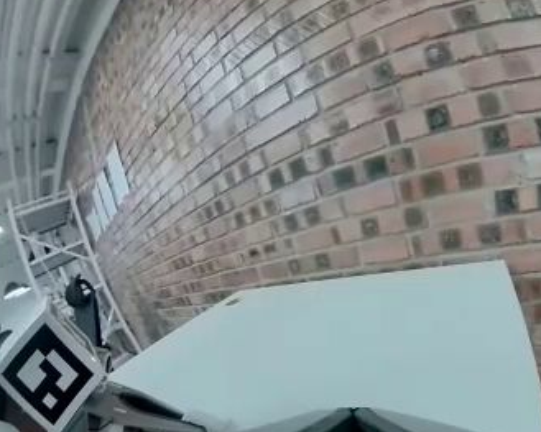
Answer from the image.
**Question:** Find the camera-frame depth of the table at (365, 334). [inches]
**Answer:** Somewhere near 11.3 in.

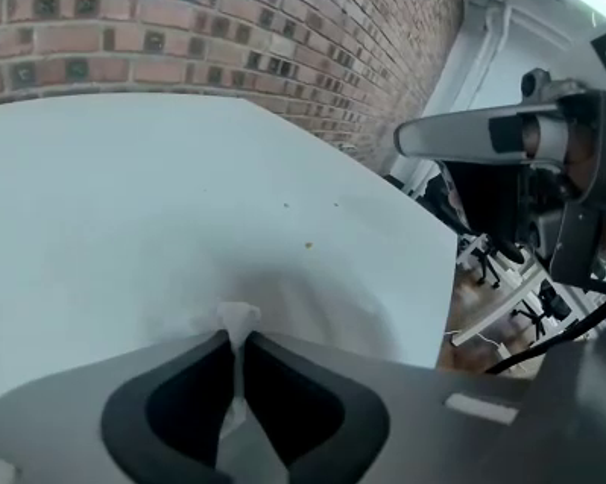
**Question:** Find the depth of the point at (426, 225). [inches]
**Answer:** Somewhere near 13.9 in.

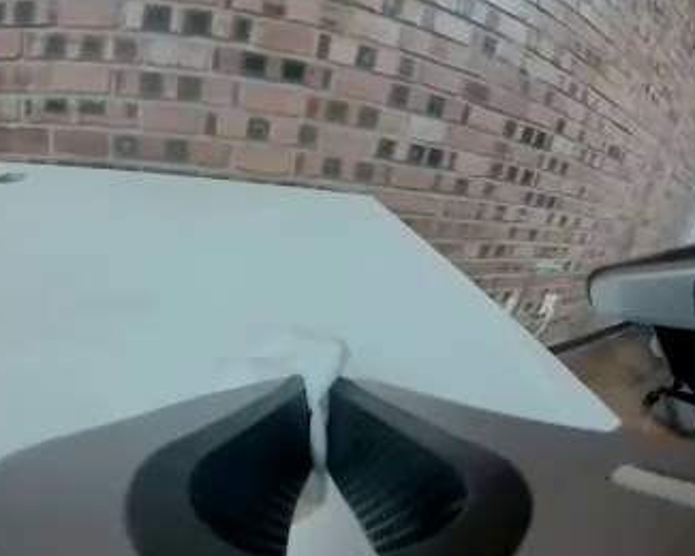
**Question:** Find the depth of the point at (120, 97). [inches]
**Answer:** Somewhere near 17.0 in.

